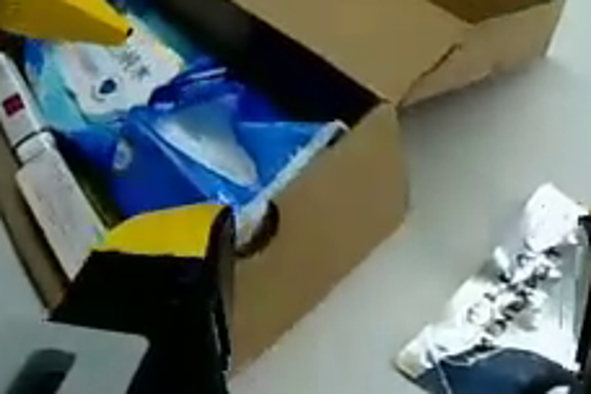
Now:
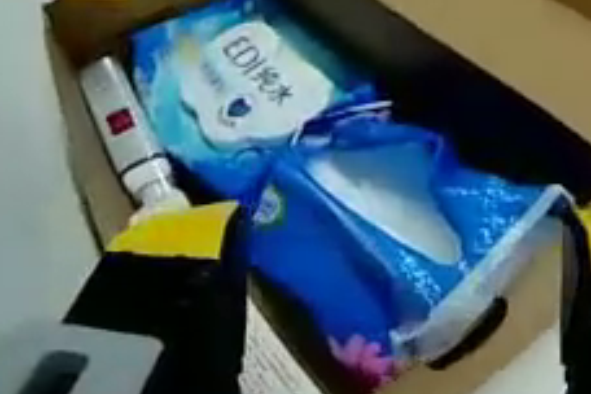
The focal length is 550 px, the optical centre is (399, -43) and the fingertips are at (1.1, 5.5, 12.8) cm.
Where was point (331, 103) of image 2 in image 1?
[178, 74]
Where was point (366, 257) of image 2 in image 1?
[189, 185]
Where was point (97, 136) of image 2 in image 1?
out of view
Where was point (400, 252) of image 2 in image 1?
[212, 178]
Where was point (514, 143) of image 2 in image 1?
[319, 95]
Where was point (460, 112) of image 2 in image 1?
[278, 73]
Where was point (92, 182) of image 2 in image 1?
out of view
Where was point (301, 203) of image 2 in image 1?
[145, 150]
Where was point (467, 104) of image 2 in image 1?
[278, 64]
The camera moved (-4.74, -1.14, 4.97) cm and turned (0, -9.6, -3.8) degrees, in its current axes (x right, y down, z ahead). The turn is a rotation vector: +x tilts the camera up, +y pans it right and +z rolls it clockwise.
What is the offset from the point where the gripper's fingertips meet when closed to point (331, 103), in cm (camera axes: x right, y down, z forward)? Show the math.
Match in image 1: (178, 74)
Lens distortion: too large to triangulate
Estimated depth ≈ 27.2 cm
Right of the camera ≈ -3.5 cm
Down from the camera ≈ 7.4 cm
Offset = (right, down, depth) - fingertips = (-3.5, 7.4, 27.2) - (1.1, 5.5, 12.8) = (-4.6, 1.9, 14.4) cm
If I closed now, would that point be between the fingertips? no
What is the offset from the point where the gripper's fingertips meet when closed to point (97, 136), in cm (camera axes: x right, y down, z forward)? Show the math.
Match in image 1: out of view, so can't triangulate
Estimated depth ≈ 25.1 cm
Right of the camera ≈ -16.2 cm
Down from the camera ≈ 9.5 cm
Offset = (right, down, depth) - fingertips = (-16.2, 9.5, 25.1) - (1.1, 5.5, 12.8) = (-17.3, 4.0, 12.3) cm
If I closed now, would that point be between the fingertips? no
